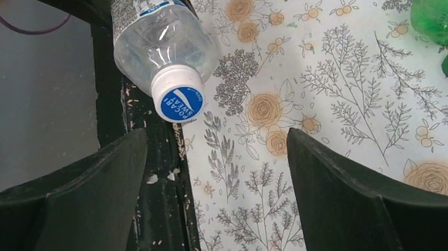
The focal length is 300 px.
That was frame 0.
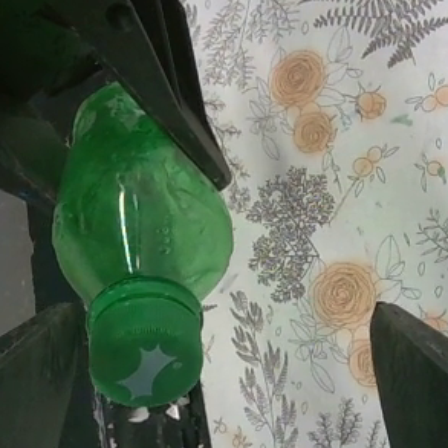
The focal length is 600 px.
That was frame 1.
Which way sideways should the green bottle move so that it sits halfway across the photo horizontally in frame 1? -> right
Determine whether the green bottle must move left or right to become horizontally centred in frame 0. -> left
